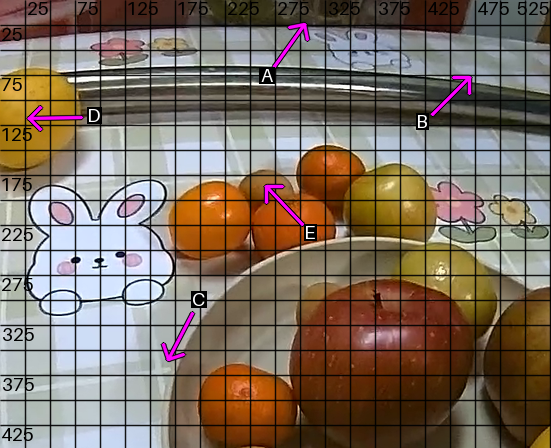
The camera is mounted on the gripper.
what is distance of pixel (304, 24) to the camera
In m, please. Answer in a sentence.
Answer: It's 0.754 metres away.
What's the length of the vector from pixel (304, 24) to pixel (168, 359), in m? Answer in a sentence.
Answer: It's about 0.600 metres.
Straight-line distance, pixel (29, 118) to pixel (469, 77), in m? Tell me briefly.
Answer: About 0.367 metres, straight-line.
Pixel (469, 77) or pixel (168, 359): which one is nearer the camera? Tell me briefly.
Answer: Pixel (168, 359).
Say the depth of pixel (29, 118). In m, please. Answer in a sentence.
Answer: Its depth is about 0.303 metres.
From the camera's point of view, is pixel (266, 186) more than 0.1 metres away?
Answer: Yep
